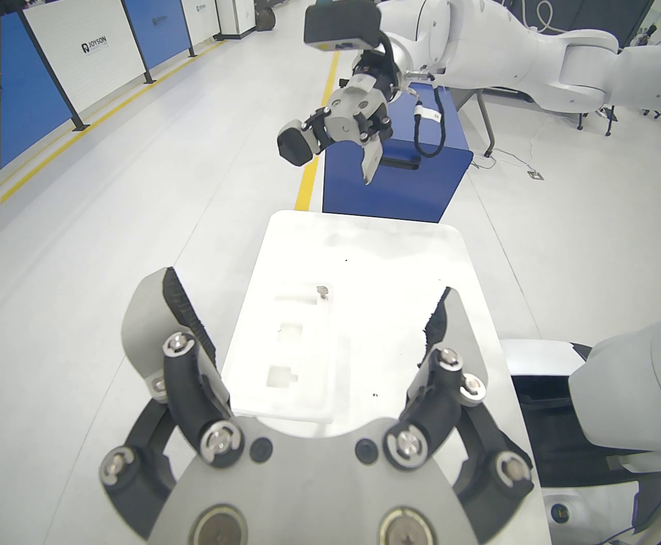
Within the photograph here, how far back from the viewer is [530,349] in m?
0.803

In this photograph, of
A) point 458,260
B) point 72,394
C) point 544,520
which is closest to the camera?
point 544,520

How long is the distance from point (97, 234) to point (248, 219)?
98.0cm

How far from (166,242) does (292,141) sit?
1480mm

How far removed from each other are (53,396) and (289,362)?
3.951 ft

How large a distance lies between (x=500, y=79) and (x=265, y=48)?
576.7 cm

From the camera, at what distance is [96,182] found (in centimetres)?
186.2

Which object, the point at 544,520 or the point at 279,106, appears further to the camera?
the point at 279,106

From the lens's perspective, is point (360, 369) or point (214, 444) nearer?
point (214, 444)

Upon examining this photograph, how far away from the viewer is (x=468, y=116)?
9.202 feet

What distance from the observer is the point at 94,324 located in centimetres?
115.5

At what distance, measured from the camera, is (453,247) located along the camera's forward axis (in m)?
0.721

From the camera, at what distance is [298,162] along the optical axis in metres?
0.344

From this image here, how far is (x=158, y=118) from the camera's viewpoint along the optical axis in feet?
8.413

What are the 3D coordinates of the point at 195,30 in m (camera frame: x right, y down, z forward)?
(-2.110, -4.327, 3.985)

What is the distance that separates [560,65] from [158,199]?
2.077 meters

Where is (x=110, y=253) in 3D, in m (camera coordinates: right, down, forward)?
(-1.243, -0.141, 1.436)

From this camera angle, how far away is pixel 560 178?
212.3 centimetres

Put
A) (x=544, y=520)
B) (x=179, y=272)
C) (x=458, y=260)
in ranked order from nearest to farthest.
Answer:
(x=544, y=520) → (x=458, y=260) → (x=179, y=272)

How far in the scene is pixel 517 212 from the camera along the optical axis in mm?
1793

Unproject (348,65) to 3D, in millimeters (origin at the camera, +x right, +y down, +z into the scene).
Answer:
(501, -3325, 3727)

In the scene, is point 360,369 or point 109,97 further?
point 109,97

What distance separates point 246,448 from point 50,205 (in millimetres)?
2636
